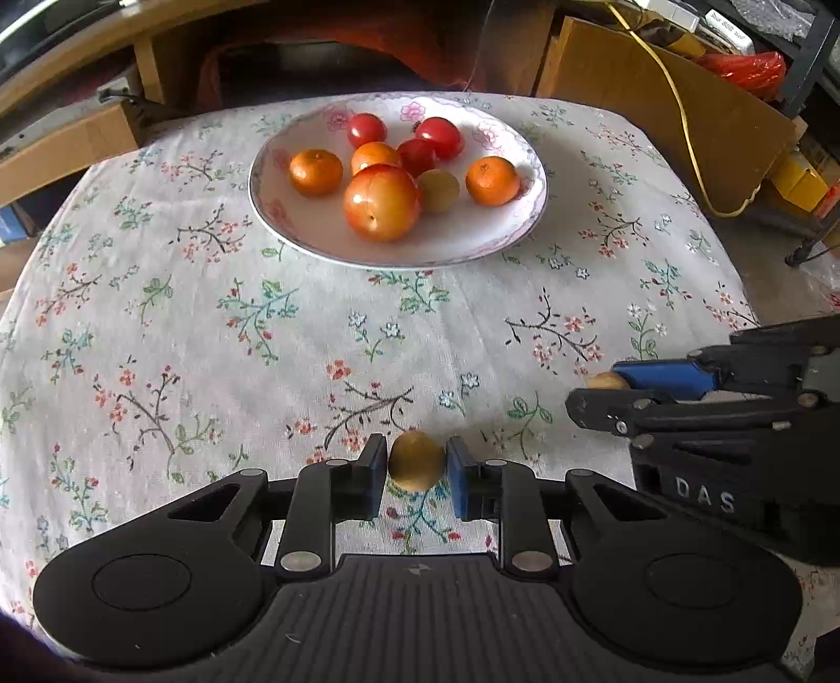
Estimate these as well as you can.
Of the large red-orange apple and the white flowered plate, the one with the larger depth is the white flowered plate.
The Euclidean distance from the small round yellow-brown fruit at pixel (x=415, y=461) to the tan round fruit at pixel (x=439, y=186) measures 15.7 centimetres.
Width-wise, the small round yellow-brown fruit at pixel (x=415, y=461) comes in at 2.2 centimetres.
